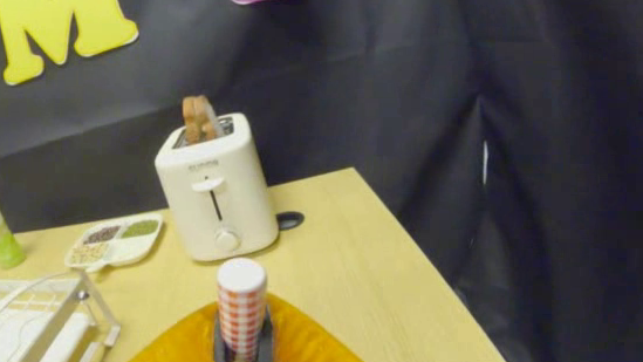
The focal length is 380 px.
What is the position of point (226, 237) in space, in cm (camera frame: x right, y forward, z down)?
(-11.6, 45.7, 8.2)

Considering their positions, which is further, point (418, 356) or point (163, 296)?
point (163, 296)

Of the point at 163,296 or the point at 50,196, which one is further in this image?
the point at 50,196

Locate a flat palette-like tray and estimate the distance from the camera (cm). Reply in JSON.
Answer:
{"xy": [116, 241], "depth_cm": 54.8}

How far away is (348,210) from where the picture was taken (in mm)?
585

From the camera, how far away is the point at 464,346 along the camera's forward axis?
280 mm

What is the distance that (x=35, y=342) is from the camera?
0.209 m

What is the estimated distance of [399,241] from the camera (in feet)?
1.541

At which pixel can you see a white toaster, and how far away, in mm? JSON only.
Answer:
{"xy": [216, 192], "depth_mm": 435}

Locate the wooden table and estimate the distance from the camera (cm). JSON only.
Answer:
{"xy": [397, 286], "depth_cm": 38.5}

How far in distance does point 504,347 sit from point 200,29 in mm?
1242

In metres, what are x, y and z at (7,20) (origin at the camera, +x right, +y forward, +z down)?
(-0.681, 0.545, -0.411)

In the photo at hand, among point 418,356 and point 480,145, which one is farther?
point 480,145

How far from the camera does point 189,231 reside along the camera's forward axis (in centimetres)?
45.6

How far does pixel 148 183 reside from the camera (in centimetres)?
75.4

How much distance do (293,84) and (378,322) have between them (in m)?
0.592

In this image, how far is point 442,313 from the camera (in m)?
0.330

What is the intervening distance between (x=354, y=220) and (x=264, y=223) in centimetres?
14.2

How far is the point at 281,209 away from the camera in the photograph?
2.065 feet

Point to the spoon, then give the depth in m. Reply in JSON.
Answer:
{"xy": [241, 309], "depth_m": 0.101}

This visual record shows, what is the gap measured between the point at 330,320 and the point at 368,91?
0.605 m
